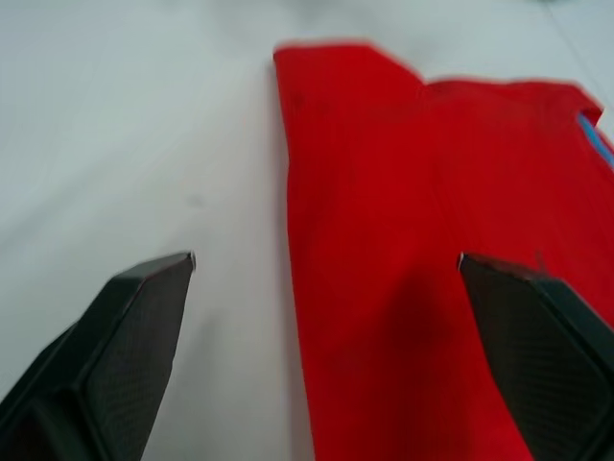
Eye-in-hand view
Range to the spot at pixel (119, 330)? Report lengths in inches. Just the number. 2.5
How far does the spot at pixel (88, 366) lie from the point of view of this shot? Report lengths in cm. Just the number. 5.7
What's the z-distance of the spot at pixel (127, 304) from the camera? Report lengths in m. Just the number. 0.066
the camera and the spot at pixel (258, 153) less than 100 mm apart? no
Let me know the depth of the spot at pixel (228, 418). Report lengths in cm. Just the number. 9.3
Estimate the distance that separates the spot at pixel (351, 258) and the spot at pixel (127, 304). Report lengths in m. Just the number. 0.068
